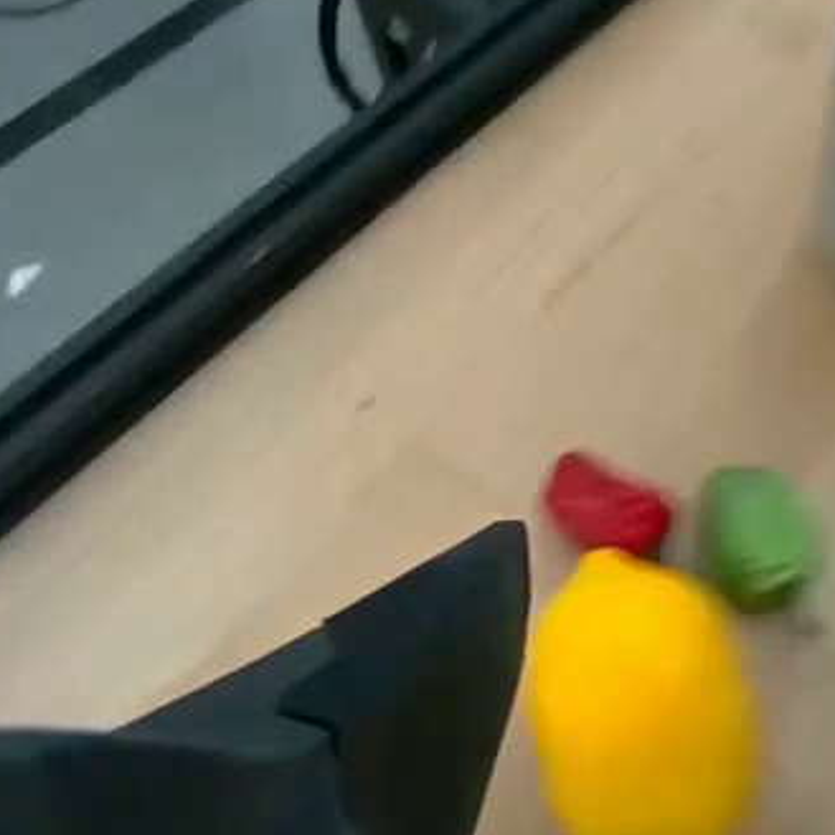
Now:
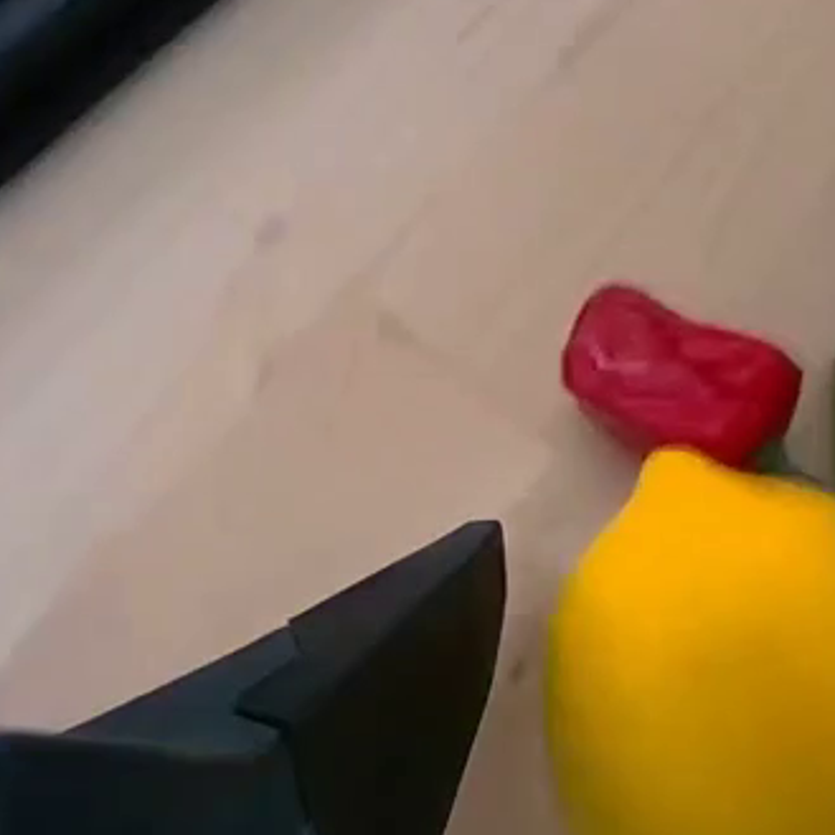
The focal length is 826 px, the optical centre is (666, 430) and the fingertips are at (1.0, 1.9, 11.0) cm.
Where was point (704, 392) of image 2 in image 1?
[619, 518]
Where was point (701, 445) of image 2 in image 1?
[617, 546]
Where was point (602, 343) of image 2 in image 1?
[565, 487]
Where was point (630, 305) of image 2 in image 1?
[581, 466]
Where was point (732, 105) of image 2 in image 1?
[650, 335]
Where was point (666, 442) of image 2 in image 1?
[596, 546]
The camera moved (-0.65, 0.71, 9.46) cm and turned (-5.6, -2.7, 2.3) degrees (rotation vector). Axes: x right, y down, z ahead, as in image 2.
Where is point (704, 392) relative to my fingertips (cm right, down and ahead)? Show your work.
In image 1: (619, 518)
Lens distortion: small
With the camera's turn undone = (619, 518) rotated by (5.6, 2.7, -2.3) degrees = (660, 438)
Shift in y = 438 - 392 = 46 px
Pixels from centre = 438 - 430 = 8 px
Depth = (focal length * move down - pixels from centre * move ahead) / shift = (826 * 0.71 - 8 * 9.46) / 46 = (586.46 - 75.68) / 46 = 510.78 / 46 = 11.1 cm
Right of the camera = (x - centre x) * depth / focal length = (704 - 666) * 11.1 / 826 = 0.5 cm
Down from the camera = (y - centre y) * depth / focal length = (392 - 430) * 11.1 / 826 = -0.5 cm
From the fingertips = (right, down, depth) - fingertips = (0.5, -0.5, 11.1) - (1.0, 1.9, 11.0) = (-0.5, -2.4, 0.1) cm
If I closed now, would that point be between the fingertips? no
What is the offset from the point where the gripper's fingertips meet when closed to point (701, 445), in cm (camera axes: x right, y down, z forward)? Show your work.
In image 1: (617, 546)
Lens distortion: small
With the camera's turn undone = (617, 546) rotated by (5.6, 2.7, -2.3) degrees = (659, 465)
Shift in x = 659 - 701 = -42 px
Pixels from centre = 659 - 666 = -7 px
Depth = (focal length * move right - pixels from centre * move ahead) / shift = (826 * (-0.65) - (-7) * 9.46) / (-42) = (-536.9 - (-66.22)) / (-42) = -470.68 / (-42) = 11.2 cm
Right of the camera = (x - centre x) * depth / focal length = (701 - 666) * 11.2 / 826 = 0.5 cm
Down from the camera = (y - centre y) * depth / focal length = (445 - 430) * 11.2 / 826 = 0.2 cm
From the fingertips = (right, down, depth) - fingertips = (0.5, 0.2, 11.2) - (1.0, 1.9, 11.0) = (-0.5, -1.7, 0.2) cm
If I closed now, would that point be between the fingertips? maybe
